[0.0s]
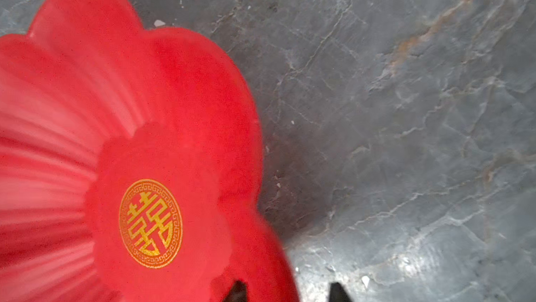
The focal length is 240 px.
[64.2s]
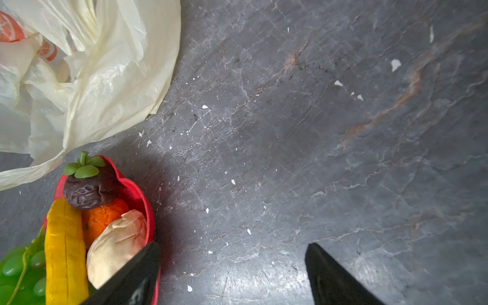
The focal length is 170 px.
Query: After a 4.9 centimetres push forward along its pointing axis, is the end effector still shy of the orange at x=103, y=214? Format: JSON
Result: {"result": true}
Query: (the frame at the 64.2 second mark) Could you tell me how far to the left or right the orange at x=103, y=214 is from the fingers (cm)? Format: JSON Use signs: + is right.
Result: {"right_cm": -17.6}
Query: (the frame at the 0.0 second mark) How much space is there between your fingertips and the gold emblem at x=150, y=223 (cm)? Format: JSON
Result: {"result_cm": 13.1}
